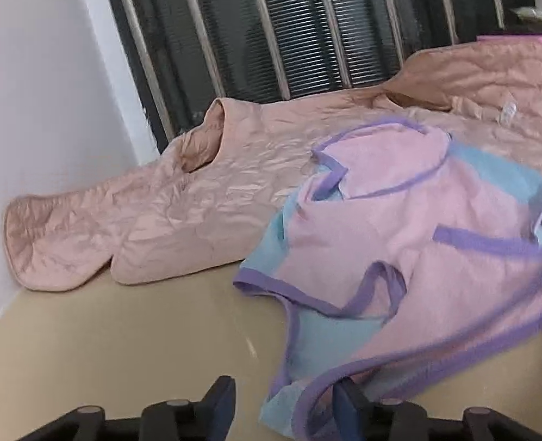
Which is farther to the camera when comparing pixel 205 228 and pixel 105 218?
pixel 105 218

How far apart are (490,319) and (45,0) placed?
899mm

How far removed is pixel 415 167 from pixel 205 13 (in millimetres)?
611

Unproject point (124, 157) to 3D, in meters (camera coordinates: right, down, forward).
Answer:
(-0.344, -0.158, 0.916)

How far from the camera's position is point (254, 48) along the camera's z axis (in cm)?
84.3

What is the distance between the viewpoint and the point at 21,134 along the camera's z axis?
54.3 centimetres

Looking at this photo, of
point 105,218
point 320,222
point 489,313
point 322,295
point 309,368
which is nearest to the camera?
point 489,313

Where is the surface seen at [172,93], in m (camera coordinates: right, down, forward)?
(-0.228, -0.302, 0.904)

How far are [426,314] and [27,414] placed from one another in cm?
27.9

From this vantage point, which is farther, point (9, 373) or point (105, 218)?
point (105, 218)

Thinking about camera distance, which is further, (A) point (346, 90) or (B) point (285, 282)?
(A) point (346, 90)

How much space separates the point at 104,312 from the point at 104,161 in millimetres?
550

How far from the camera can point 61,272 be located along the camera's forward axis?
44.7 centimetres

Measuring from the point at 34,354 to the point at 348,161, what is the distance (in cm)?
40.9

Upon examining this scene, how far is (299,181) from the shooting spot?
1.589 feet

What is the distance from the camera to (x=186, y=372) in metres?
0.237

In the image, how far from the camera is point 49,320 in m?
0.360

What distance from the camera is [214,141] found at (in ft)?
2.461

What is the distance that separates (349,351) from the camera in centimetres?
20.9

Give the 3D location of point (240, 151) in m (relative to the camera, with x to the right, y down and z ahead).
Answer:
(-0.053, -0.122, 0.709)

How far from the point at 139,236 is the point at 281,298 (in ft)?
0.760

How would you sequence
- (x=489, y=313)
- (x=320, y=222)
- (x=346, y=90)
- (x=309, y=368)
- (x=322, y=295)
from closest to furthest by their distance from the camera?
(x=489, y=313) → (x=309, y=368) → (x=322, y=295) → (x=320, y=222) → (x=346, y=90)

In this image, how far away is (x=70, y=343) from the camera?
0.309m
